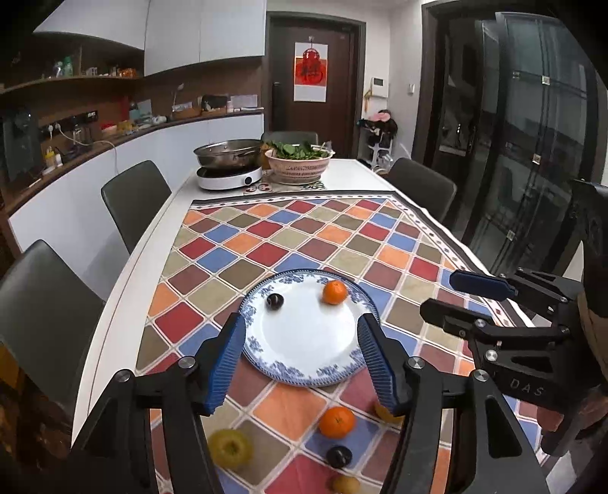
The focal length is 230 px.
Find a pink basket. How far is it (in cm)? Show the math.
Pixel: (298, 172)
Endpoints: (269, 166), (326, 168)
Size in pixels = sqrt((326 - 269)**2 + (168 - 166)**2) = 57 px
Real size ~ 19.7 cm
Distance from the camera = focal length * real size / size in pixels = 230 * 19.7 / 57 = 79.5 cm
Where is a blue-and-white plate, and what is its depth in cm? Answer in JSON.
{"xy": [303, 344], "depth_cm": 31.5}
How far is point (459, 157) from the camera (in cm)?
173.5
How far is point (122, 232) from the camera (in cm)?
61.6
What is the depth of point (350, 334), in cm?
32.8
